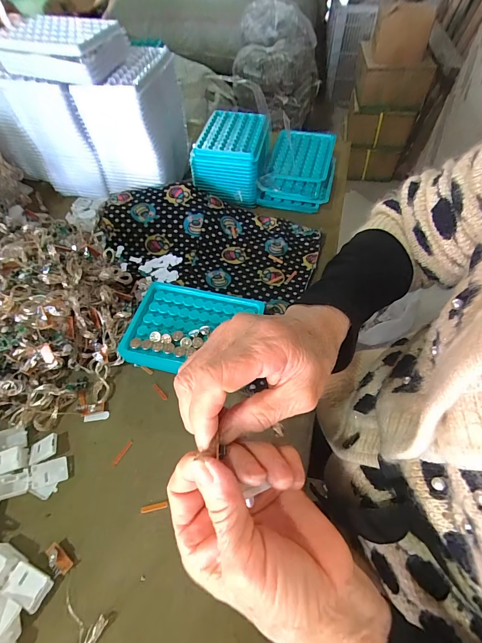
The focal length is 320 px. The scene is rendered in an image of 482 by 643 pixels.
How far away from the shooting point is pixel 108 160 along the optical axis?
1.439 ft

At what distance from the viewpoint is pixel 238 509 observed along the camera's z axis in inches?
6.46

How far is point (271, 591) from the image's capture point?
0.488 ft

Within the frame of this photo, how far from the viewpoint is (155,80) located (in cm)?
40.5

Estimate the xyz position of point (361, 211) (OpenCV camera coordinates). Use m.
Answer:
(0.694, -0.634, 1.833)

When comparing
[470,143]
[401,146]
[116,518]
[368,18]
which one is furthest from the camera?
[368,18]

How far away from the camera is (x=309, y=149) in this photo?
52.7 centimetres

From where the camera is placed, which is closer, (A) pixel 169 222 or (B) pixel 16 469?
(B) pixel 16 469

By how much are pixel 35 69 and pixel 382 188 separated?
1.912 metres

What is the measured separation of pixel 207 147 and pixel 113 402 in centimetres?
35.3

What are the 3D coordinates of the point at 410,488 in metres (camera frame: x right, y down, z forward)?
(0.118, 0.117, 0.221)

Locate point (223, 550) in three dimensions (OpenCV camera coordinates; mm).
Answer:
(-9, 114, 158)

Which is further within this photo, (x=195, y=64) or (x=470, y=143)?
(x=195, y=64)

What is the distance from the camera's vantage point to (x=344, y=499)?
0.301 m

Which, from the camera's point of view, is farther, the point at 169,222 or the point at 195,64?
the point at 195,64

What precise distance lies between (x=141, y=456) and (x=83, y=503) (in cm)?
5.7

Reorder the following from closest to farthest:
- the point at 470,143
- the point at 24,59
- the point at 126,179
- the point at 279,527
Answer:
the point at 279,527
the point at 24,59
the point at 126,179
the point at 470,143

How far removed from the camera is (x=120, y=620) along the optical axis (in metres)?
0.229

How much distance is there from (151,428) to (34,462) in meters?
0.102

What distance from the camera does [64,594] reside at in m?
0.237

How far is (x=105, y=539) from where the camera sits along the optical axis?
25.6cm

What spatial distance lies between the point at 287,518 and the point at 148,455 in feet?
0.491

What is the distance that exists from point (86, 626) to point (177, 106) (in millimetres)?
586
